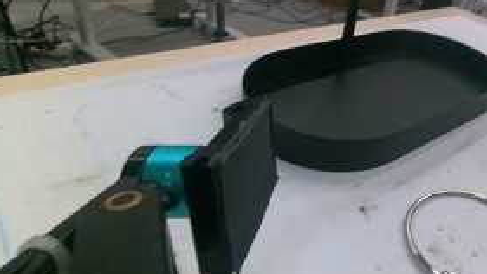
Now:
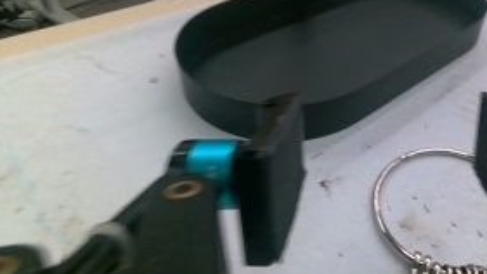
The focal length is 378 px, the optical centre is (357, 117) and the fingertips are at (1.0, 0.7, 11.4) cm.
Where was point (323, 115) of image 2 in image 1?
[360, 152]
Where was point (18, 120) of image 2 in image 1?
[106, 131]
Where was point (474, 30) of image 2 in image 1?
out of view
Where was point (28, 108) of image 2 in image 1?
[113, 122]
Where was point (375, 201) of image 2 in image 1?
[407, 228]
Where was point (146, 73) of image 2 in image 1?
[209, 103]
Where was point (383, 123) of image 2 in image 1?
[412, 165]
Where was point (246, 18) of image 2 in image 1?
[295, 66]
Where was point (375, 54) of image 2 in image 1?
[403, 107]
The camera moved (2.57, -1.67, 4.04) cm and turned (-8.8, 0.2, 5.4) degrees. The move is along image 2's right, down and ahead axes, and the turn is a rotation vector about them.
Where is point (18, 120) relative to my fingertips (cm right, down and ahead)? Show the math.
Same point in image 1: (106, 131)
Lens distortion: small
Corrected for the turn = (106, 131) rotated by (8.8, -0.2, -5.4) degrees = (103, 97)
Disparity in x = 103 - 18 = 85 px
Pixels from centre = 103 - 357 = -254 px
Depth = (focal length * move right - pixels from centre * move ahead) / disparity = (378 * 2.57 - (-254) * 4.04) / 85 = (971.46 - (-1026.16)) / 85 = 1997.62 / 85 = 23.5 cm
Right of the camera ≈ -21.4 cm
Down from the camera ≈ 0.2 cm
From the fingertips = (right, down, depth) - fingertips = (-21.4, 0.2, 23.5) - (1.0, 0.7, 11.4) = (-22.4, -0.5, 12.1) cm
Between the fingers? no
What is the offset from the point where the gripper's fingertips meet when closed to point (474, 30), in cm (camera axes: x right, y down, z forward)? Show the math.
Same point in image 1: out of view, so can't triangulate
Estimated depth ≈ 32.5 cm
Right of the camera = (x - centre x) * depth / focal length = (474 - 357) * 32.5 / 378 = 10.1 cm
Down from the camera = (y - centre y) * depth / focal length = (30 - 117) * 32.5 / 378 = -7.5 cm
From the fingertips = (right, down, depth) - fingertips = (10.1, -7.5, 32.5) - (1.0, 0.7, 11.4) = (9.1, -8.2, 21.1) cm
Between the fingers? no
